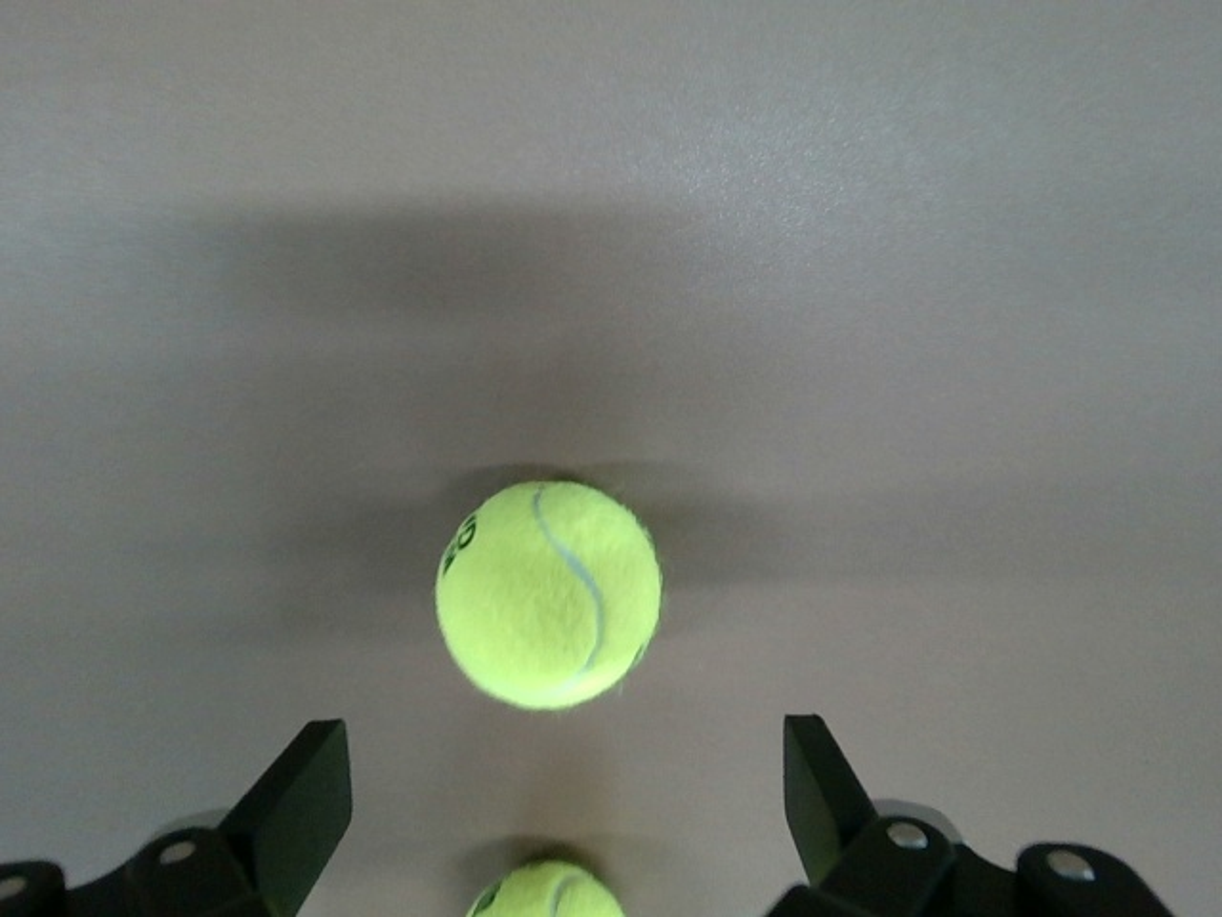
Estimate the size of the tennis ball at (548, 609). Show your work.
True span ≈ 6.4 cm
Endpoints: (548, 482), (548, 707)
Span in pixels = 707 - 482 = 225 px
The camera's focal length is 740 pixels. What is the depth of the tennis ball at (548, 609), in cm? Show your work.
Depth = focal length · true span / span in pixels = 740 · 6.4 / 225 = 21.0 cm
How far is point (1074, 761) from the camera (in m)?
0.275
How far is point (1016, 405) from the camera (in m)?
0.233
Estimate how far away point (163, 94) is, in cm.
20.8
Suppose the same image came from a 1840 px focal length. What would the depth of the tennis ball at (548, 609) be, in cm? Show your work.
Depth = focal length · true span / span in pixels = 1840 · 6.4 / 225 = 52.3 cm
